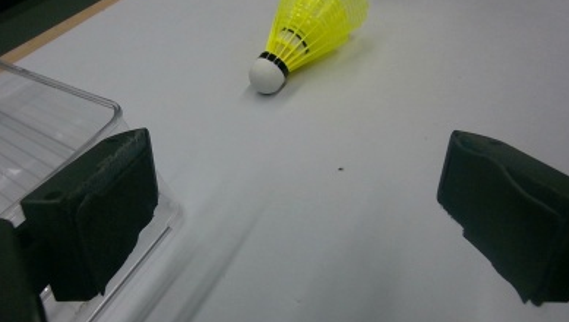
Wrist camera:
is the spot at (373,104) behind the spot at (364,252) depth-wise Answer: Yes
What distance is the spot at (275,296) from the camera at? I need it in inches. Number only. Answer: 5.8
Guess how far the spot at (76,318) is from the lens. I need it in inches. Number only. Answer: 5.9
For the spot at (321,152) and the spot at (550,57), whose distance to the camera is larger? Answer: spot at (550,57)
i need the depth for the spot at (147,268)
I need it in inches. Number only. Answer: 6.5
